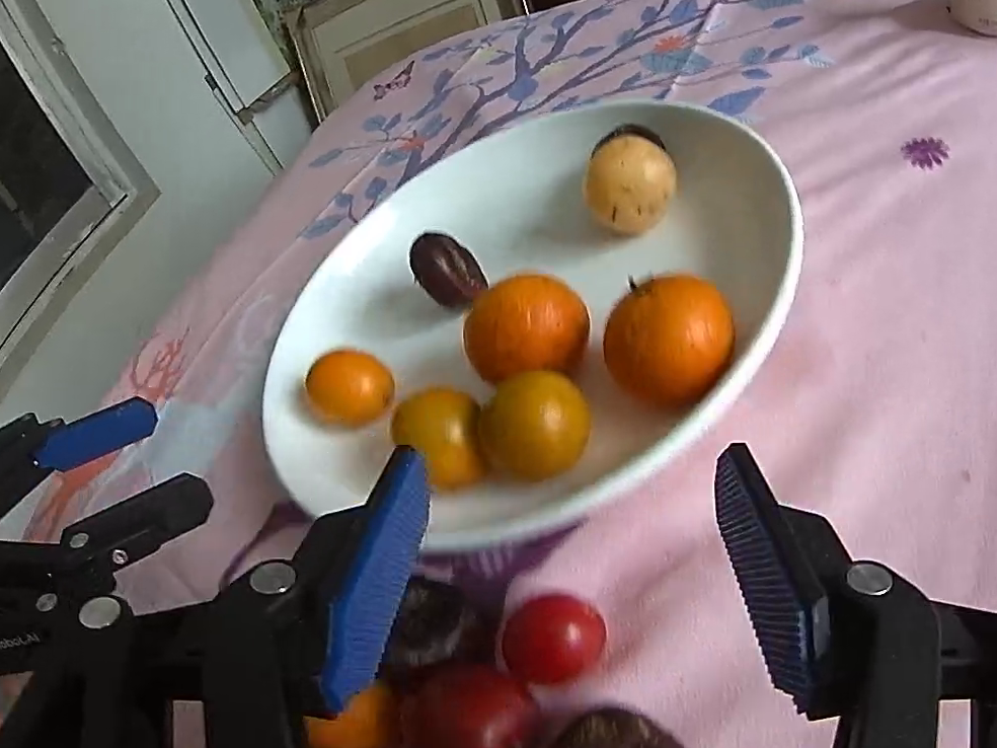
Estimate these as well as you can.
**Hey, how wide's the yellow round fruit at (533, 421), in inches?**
Close to 1.4 in.

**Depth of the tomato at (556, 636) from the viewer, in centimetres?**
Roughly 15.5 cm from the viewpoint.

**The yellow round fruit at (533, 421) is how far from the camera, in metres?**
It's roughly 0.195 m from the lens.

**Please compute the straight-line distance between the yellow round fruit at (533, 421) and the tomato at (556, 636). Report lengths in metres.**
It's about 0.068 m.

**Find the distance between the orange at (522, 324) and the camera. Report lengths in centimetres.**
21.7 cm.

